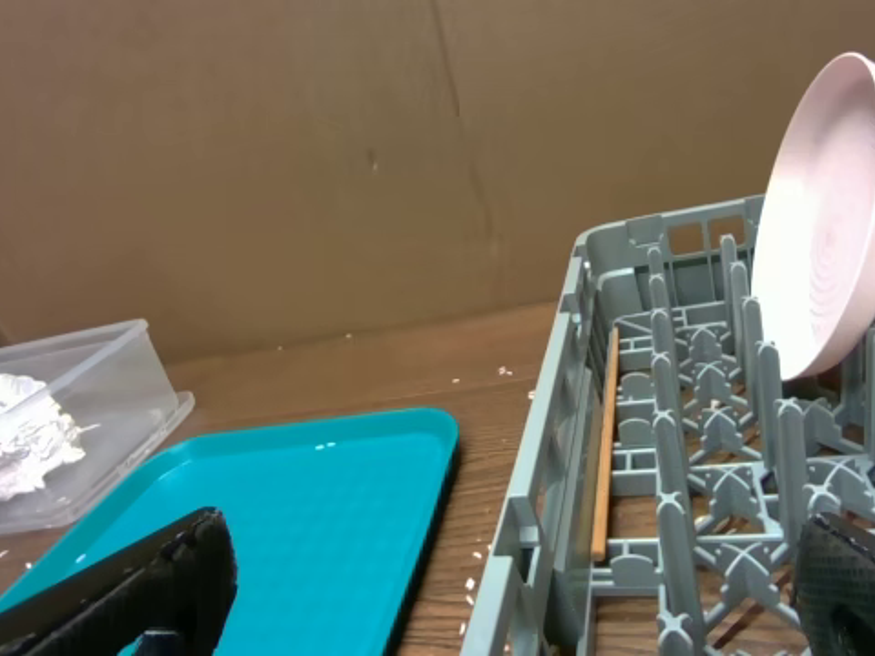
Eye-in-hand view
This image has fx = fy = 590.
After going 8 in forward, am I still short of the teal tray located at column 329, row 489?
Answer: Yep.
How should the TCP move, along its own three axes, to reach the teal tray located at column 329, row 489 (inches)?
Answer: Measured from the fingertips in the end effector's frame, the teal tray located at column 329, row 489 lies 5.4 in to the left, 8.6 in down and 10.7 in forward.
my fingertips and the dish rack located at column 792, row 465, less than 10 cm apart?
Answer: Nope.
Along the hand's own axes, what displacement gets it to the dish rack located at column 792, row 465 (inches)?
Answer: It's 4.8 in to the right, 3.6 in down and 5.5 in forward in the gripper's frame.
